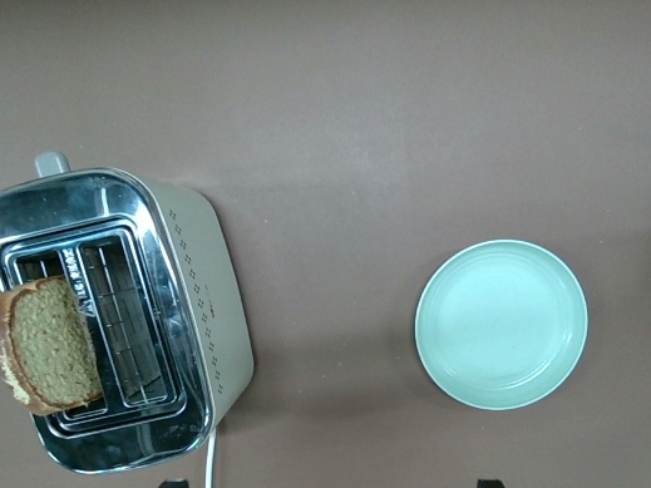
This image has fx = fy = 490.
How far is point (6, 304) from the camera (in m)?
0.35
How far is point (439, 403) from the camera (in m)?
0.59
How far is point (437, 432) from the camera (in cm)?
60.0
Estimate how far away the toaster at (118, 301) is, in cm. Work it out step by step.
Real size ≈ 24.3 cm
Opposite edges: (74, 171), (172, 457)
Apparent size = √((172 - 74)² + (457 - 171)²) = 302 px
Depth = focal length · real size / apparent size = 490 · 24.3 / 302 = 39.4 cm
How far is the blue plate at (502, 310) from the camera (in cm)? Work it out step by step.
Real size ≈ 19.8 cm
Opposite edges: (415, 324), (586, 324)
Apparent size = 586 - 415 = 171 px
Depth = focal length · real size / apparent size = 490 · 19.8 / 171 = 56.7 cm
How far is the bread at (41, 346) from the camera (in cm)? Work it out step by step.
Real size ≈ 10.0 cm
Opposite edges: (21, 285), (62, 409)
Apparent size = √((62 - 21)² + (409 - 285)²) = 131 px
Depth = focal length · real size / apparent size = 490 · 10.0 / 131 = 37.4 cm
